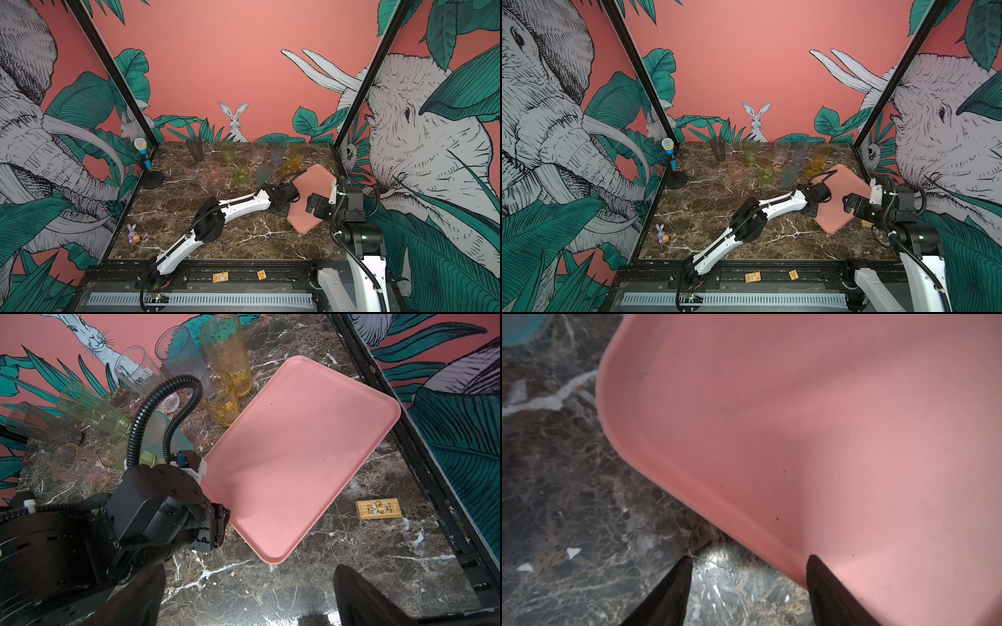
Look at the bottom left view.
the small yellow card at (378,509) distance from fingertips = 29.7cm
